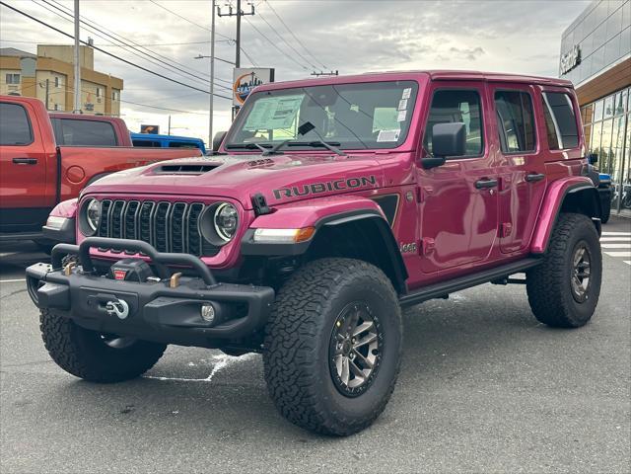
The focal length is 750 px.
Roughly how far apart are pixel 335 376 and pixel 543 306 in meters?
2.95

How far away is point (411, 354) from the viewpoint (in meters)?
5.51

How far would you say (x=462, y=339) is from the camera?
5.99 metres

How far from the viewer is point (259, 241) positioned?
11.6 ft

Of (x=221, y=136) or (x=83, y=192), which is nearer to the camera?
(x=83, y=192)

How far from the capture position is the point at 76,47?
2608 cm

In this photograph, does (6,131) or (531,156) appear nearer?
(531,156)

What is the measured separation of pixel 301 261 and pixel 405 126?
120cm

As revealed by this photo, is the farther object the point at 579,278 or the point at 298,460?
the point at 579,278

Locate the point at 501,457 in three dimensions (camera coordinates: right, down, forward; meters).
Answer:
(0.90, 1.06, 3.61)

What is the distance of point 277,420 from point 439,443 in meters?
0.91

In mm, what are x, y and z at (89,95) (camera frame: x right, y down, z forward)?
(-22949, -14349, 75750)

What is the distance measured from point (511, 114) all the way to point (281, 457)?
3.34m

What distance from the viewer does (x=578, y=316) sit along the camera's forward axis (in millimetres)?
6223

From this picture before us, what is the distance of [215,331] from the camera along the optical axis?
3488 millimetres

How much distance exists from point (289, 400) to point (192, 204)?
1084 mm

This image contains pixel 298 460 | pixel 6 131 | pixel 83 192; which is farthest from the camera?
pixel 6 131

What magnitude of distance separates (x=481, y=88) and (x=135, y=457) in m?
3.49

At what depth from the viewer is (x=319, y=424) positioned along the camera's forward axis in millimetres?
3688

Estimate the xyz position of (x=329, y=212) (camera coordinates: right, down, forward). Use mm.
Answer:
(72, -121, 3756)

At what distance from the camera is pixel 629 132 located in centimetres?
2292

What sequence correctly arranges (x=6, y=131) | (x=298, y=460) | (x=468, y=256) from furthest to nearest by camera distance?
1. (x=6, y=131)
2. (x=468, y=256)
3. (x=298, y=460)

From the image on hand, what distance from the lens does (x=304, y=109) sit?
201 inches
